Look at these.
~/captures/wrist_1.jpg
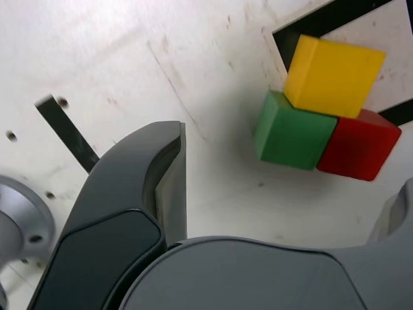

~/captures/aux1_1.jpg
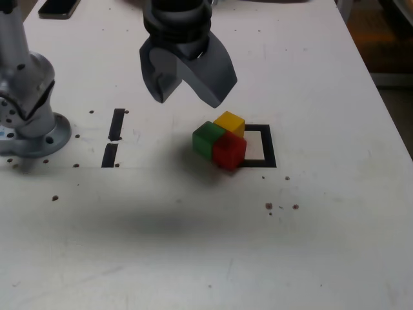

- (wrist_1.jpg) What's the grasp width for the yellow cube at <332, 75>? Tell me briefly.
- The yellow cube at <332, 75> is approximately 5.2 centimetres in width.
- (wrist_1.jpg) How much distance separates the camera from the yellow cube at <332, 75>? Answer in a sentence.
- By my estimate, the yellow cube at <332, 75> is 17.3 centimetres from the camera.
